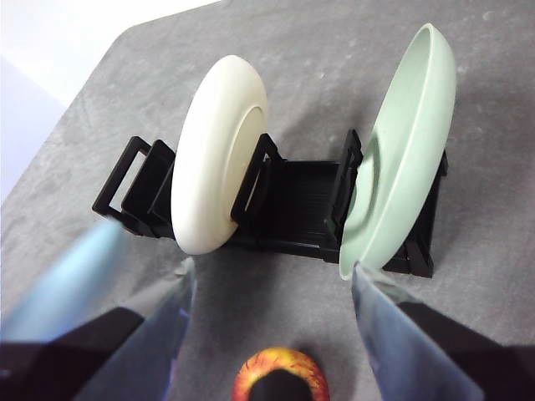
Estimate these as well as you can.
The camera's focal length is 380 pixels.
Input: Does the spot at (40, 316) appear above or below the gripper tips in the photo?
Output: In the photo, the spot at (40, 316) is below the gripper tips.
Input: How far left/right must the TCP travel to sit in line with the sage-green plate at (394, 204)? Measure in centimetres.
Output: 6.7 centimetres right or so.
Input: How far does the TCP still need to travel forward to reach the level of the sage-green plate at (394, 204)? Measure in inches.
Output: Close to 3.1 inches.
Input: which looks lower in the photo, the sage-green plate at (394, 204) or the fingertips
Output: In the photo, the fingertips appear lower than the sage-green plate at (394, 204).
